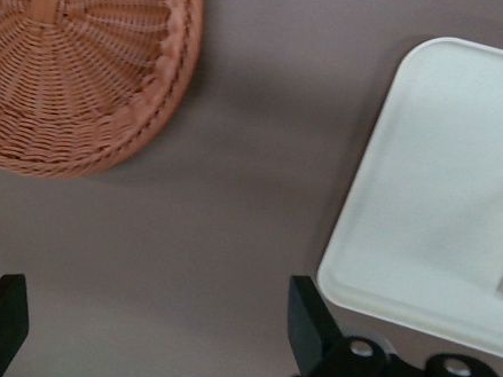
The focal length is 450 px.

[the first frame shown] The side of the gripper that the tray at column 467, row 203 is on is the right.
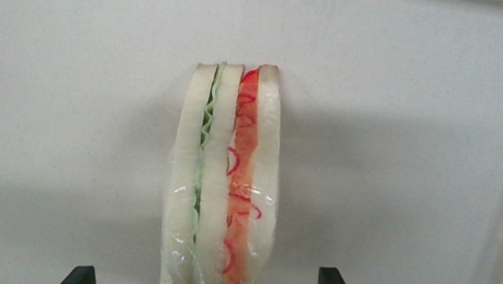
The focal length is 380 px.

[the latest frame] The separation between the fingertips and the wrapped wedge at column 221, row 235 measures 25 mm.
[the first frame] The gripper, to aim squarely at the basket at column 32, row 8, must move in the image up.
